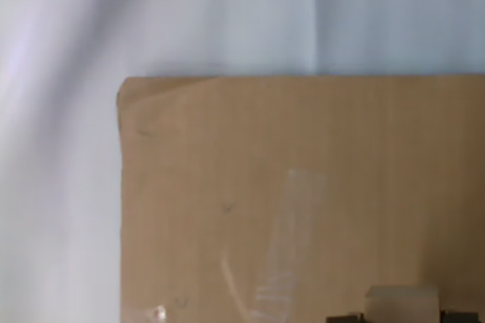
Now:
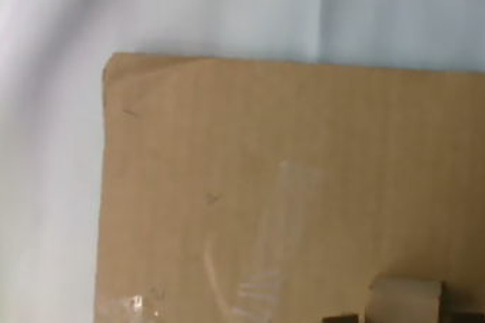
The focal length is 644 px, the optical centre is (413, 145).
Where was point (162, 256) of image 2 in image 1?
[181, 266]
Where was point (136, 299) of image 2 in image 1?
[159, 309]
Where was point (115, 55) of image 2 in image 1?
[127, 79]
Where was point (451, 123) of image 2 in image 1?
[445, 123]
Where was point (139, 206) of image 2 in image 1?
[157, 220]
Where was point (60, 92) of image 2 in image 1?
[77, 118]
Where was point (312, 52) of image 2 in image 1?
[310, 64]
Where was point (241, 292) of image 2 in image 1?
[258, 295]
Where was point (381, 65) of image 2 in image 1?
[376, 73]
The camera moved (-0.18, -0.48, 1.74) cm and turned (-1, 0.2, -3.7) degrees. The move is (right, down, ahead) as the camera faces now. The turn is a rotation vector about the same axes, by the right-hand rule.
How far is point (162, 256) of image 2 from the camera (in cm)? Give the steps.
In image 1: (181, 266)
Lens distortion: small
With the camera's turn undone = (181, 266) rotated by (1, -0.2, 3.7) degrees = (172, 239)
Parallax in y = 239 - 256 = -17 px
Pixels from centre = 239 - 145 = 94 px
Depth = (focal length * move down - pixels from centre * move ahead) / parallax = (644 * (-0.48) - 94 * 1.74) / (-17) = (-309.12 - 163.56) / (-17) = -472.68 / (-17) = 27.8 cm
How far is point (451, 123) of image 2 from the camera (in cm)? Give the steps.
In image 1: (445, 123)
Lens distortion: small
With the camera's turn undone = (445, 123) rotated by (1, -0.2, 3.7) degrees = (444, 114)
Parallax in y = 114 - 123 = -9 px, too small to triangulate
Depth: about 27.5 cm
